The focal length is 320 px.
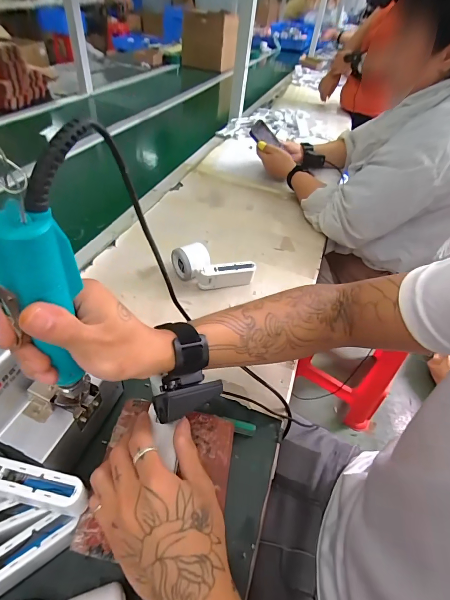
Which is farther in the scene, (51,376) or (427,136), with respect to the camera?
(427,136)

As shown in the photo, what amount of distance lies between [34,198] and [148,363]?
0.520 feet

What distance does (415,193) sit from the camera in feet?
2.115

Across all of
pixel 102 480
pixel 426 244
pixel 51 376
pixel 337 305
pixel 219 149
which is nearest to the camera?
pixel 51 376

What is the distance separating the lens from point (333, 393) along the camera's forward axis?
114.4cm

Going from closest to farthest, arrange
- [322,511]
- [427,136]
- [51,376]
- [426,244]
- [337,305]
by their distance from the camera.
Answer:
[51,376]
[337,305]
[322,511]
[427,136]
[426,244]

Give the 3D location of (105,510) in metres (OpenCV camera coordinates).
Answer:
(-0.102, 0.177, 0.268)

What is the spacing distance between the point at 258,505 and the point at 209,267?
1.154 ft

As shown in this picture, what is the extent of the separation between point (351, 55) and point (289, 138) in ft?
2.166

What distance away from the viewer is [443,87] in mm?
647

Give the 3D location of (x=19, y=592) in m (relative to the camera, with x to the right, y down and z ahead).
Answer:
(-0.180, 0.254, 0.274)

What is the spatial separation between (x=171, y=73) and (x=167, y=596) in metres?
2.432

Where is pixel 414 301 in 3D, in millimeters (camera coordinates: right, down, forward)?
(176, 1, 304)

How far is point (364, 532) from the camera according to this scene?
35.6 cm

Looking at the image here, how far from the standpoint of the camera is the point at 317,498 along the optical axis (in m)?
0.482

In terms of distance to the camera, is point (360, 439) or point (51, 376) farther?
point (360, 439)

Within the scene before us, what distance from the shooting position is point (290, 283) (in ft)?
2.015

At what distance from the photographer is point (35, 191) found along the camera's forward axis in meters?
0.167

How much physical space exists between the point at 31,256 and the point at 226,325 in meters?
0.198

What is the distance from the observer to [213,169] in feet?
3.037

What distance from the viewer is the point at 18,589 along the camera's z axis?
275mm

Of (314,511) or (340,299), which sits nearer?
(340,299)

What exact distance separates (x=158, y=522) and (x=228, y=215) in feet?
2.109
